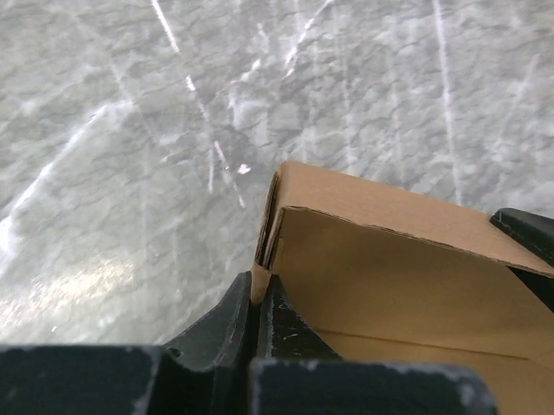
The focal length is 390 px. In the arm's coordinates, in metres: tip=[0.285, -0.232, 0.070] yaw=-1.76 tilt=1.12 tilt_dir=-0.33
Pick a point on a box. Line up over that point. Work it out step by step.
Box: at (406, 284)
Where the gripper would land: (234, 294)
Error right in the picture ≈ 0.070 m
Error up in the picture ≈ 0.002 m
Picture right, in the arm's axes = (cos(yaw), sin(yaw)) = (cos(-1.76), sin(-1.76)) = (-0.188, -0.982)
Picture up, in the arm's axes = (-sin(yaw), cos(yaw)) = (0.982, -0.188)
Move = error right × picture right + error up × picture up = 0.070 × (-0.188, -0.982) + 0.002 × (0.982, -0.188) = (-0.011, -0.069) m
New position = tip + move = (0.285, -0.232) + (-0.011, -0.069) = (0.274, -0.301) m
Length of the move = √((-0.011)² + (-0.069)²) = 0.070 m
Already lined up (within 0.02 m)? 0.070 ≥ 0.02, so no
